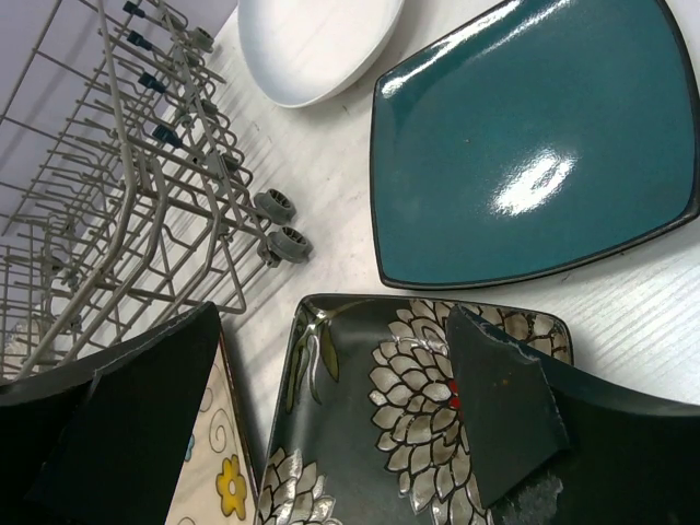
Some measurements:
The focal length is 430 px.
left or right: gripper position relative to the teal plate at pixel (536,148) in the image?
left
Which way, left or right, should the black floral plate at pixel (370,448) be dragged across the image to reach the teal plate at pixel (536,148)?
right
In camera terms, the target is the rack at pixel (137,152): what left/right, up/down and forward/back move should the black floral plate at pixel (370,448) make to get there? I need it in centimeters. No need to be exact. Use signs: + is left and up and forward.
[15, 19, 1]
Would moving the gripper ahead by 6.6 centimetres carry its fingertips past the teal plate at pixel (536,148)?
No.
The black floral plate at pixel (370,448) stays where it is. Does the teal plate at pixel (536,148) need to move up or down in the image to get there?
down
